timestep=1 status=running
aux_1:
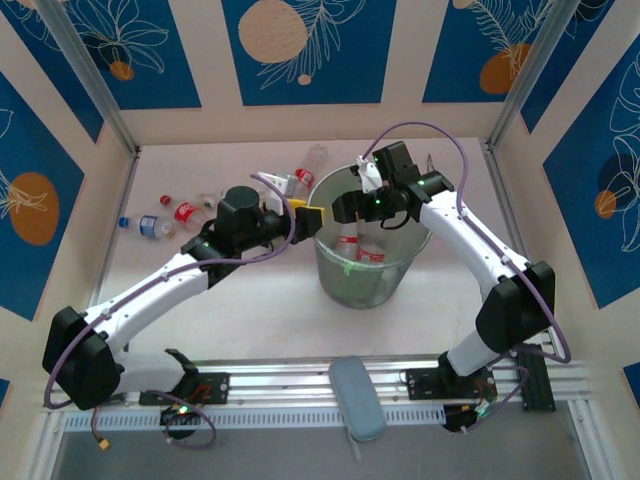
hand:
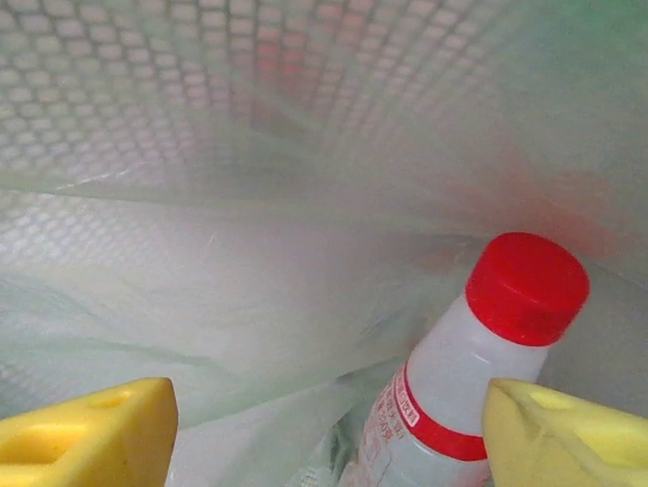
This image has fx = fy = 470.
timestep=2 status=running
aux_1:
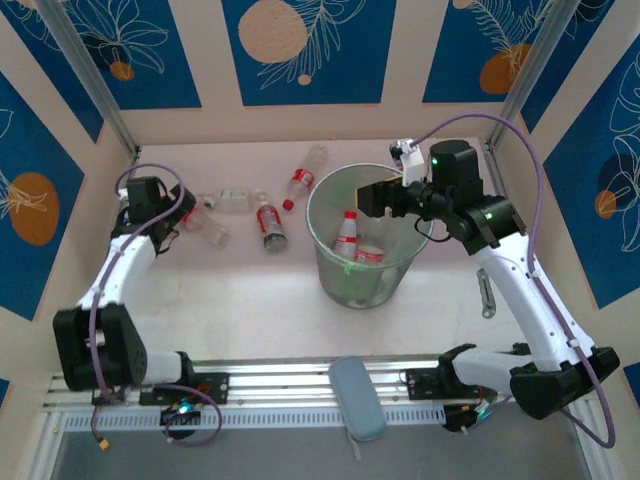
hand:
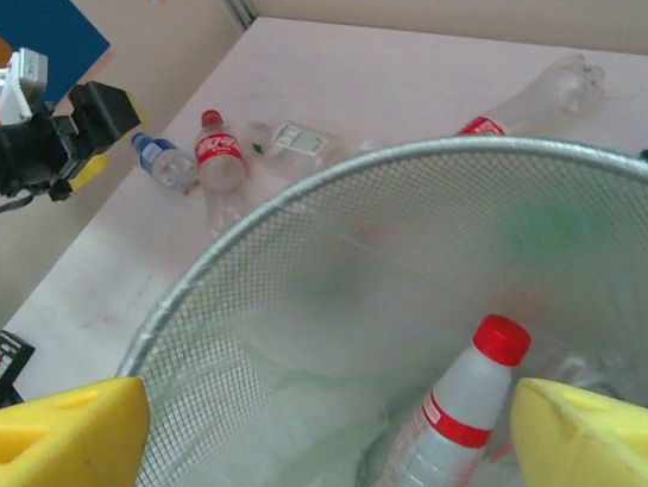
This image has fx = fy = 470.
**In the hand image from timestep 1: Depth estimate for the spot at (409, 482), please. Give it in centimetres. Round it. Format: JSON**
{"estimate_cm": 18}

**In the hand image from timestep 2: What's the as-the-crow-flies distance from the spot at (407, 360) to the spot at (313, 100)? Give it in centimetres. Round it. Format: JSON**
{"estimate_cm": 46}

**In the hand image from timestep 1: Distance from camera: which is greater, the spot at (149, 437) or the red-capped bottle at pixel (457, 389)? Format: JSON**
{"estimate": "red-capped bottle at pixel (457, 389)"}

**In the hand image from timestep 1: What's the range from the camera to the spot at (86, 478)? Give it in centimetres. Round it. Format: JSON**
{"estimate_cm": 6}

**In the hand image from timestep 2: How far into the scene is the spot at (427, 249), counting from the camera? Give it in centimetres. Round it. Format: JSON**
{"estimate_cm": 24}

